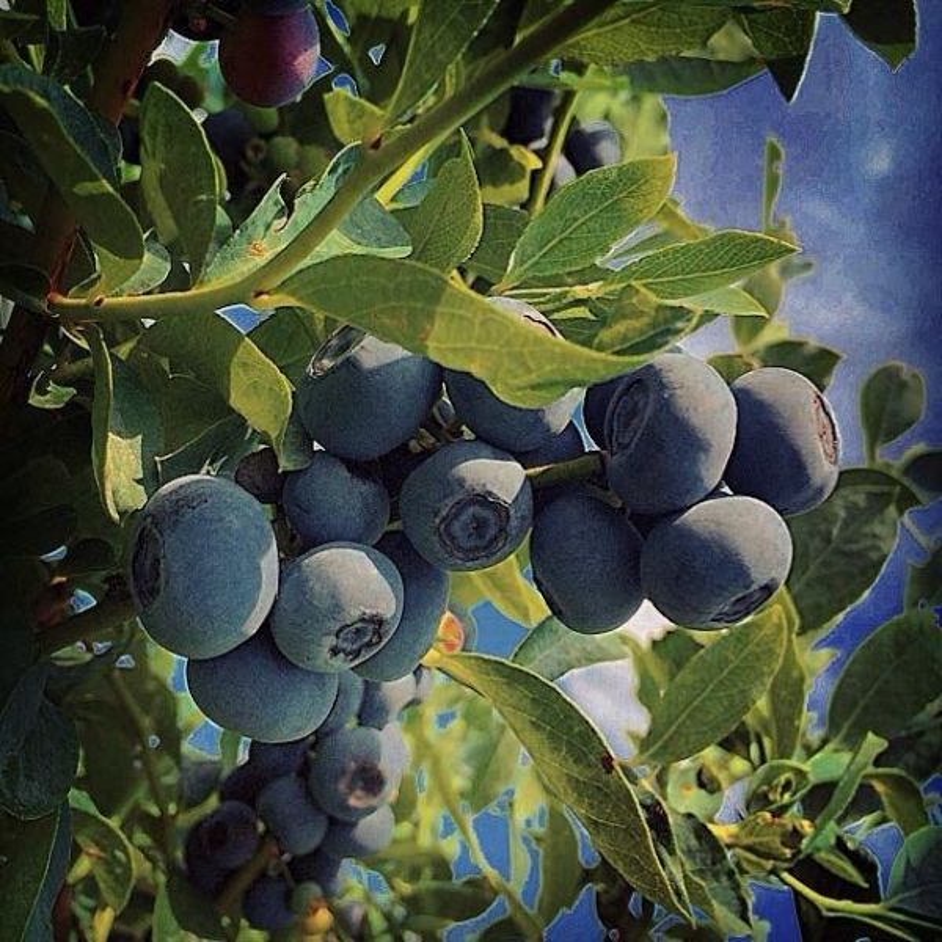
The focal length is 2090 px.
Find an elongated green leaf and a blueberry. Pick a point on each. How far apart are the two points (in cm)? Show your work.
Elongated green leaf: at (448, 325), depth ≈ 18.9 cm
Blueberry: at (203, 565), depth ≈ 20.8 cm
Gap across the image ≈ 3.3 cm
Depth gap = 20.8 - 18.9 = 1.9 cm
Total distance = √(gap across the image² + depth gap²) = √(3.3² + 1.9²) = 3.8 cm
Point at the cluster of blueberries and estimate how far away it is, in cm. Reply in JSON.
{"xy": [310, 806], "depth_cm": 32.1}
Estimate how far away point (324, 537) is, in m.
0.22
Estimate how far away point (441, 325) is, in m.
0.19
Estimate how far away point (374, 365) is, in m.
0.21
